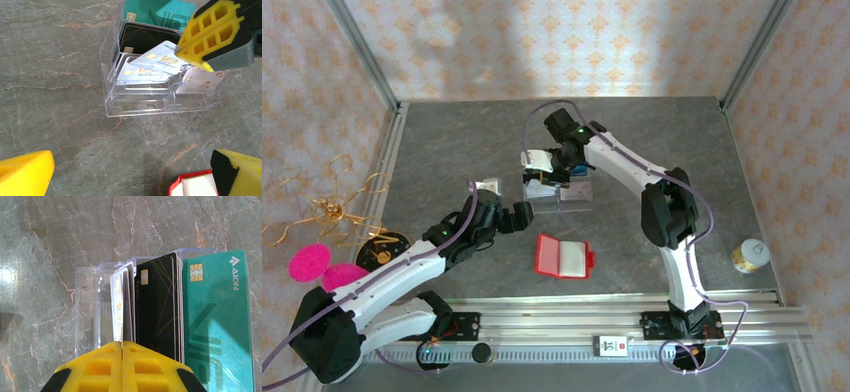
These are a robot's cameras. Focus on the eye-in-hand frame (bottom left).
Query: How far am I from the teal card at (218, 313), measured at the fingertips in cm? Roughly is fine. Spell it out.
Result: Six centimetres.
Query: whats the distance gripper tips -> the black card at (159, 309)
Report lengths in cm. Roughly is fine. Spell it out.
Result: Four centimetres.
